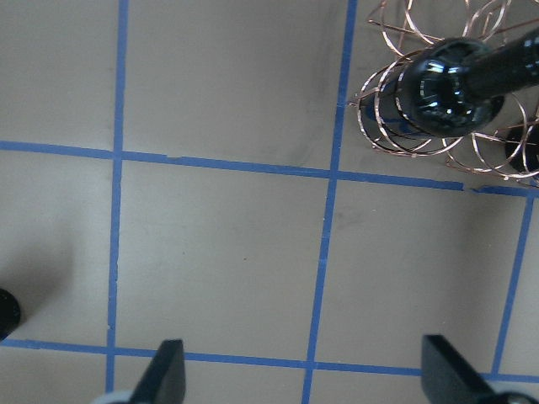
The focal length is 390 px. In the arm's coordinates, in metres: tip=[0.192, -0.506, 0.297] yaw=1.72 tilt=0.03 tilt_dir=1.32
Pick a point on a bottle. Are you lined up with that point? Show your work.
Bottle: at (444, 93)
Going straight down, the gripper lands at: (276, 226)
Offset right in the image ~ 0.110 m
Offset up in the image ~ 0.121 m
Image right, in the arm's axes = (cos(yaw), sin(yaw)) = (cos(1.72), sin(1.72)) = (-0.149, 0.989)
Image up, in the arm's axes = (-sin(yaw), cos(yaw)) = (-0.989, -0.149)
Move = offset right * image right + offset up * image up = 0.110 * (-0.149, 0.989) + 0.121 * (-0.989, -0.149) = (-0.136, 0.091) m
Goal = tip + move = (0.192, -0.506) + (-0.136, 0.091) = (0.056, -0.415) m
Length of the move = sqrt((-0.136)**2 + 0.091**2) = 0.164 m
Lined up (within 0.02 m)? 0.164 >= 0.02, so no
